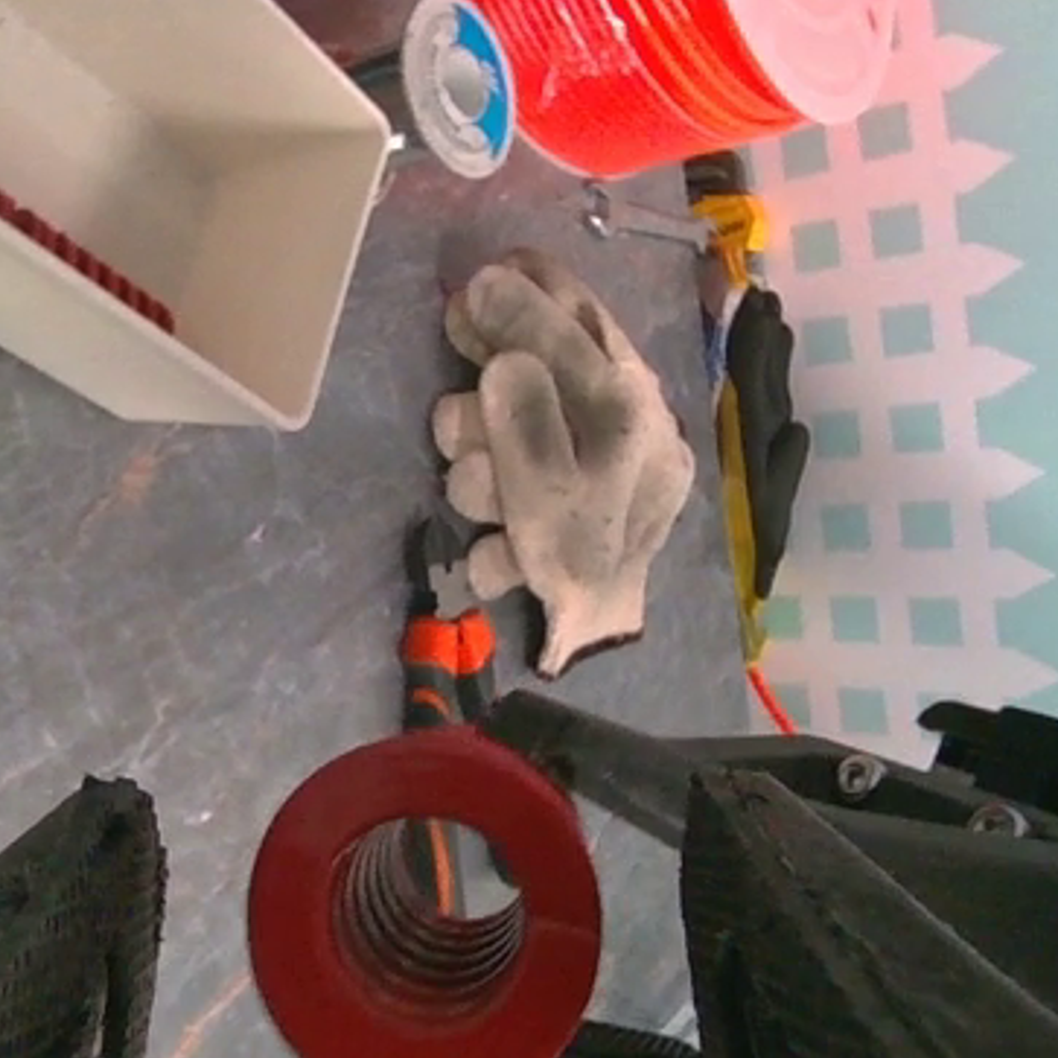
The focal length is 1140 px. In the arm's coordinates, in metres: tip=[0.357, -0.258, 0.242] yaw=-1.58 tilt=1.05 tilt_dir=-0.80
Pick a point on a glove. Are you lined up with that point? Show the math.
Glove: at (566, 447)
Spot straight below the gripper: (439, 886)
Error right in the picture ~ 0.308 m
Error up in the picture ~ 0.125 m
Picture right, in the arm's axes = (cos(yaw), sin(yaw)) = (cos(-1.58), sin(-1.58)) = (-0.009, -1.000)
Picture up, in the arm's axes = (-sin(yaw), cos(yaw)) = (1.000, -0.009)
Move = error right * picture right + error up * picture up = 0.308 * (-0.009, -1.000) + 0.125 * (1.000, -0.009) = (0.122, -0.309) m
Target = tip + move = (0.357, -0.258) + (0.122, -0.309) = (0.479, -0.567) m
Length of the move = sqrt(0.122**2 + (-0.309)**2) = 0.332 m
Lined up (within 0.02 m)? 0.332 >= 0.02, so no
